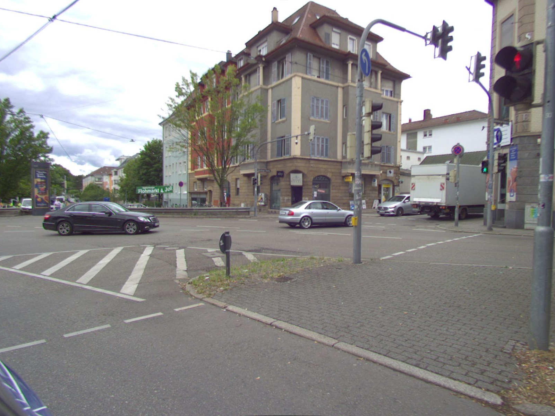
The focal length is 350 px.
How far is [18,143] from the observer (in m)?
32.6

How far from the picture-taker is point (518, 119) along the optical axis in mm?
15305

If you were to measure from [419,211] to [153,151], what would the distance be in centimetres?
5607

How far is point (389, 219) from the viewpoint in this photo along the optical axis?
23.5 metres

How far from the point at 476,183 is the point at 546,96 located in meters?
21.9

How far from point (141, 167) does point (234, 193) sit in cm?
3551

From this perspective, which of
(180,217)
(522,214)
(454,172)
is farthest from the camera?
(180,217)

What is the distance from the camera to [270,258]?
9.65 m

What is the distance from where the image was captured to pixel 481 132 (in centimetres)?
5198

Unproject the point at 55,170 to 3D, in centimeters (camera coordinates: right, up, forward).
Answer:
(-2325, 386, 3692)

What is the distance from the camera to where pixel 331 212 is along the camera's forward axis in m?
17.6

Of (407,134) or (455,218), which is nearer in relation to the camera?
(455,218)

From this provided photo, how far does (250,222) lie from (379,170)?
15.6m

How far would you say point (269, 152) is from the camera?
31.8 meters

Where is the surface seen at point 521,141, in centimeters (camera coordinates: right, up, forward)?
(1092, 287, 1518)

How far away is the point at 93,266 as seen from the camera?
872cm

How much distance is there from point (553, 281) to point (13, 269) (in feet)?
37.1

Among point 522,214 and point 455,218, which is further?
point 455,218

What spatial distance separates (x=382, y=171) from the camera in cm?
3443

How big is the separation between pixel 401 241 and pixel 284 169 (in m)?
18.5

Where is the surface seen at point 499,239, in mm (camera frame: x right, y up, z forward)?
(7925, -1089, 12160)

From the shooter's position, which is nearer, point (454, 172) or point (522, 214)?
point (522, 214)

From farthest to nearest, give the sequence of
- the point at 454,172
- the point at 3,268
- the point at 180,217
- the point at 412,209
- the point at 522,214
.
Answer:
the point at 180,217 > the point at 412,209 > the point at 454,172 > the point at 522,214 > the point at 3,268
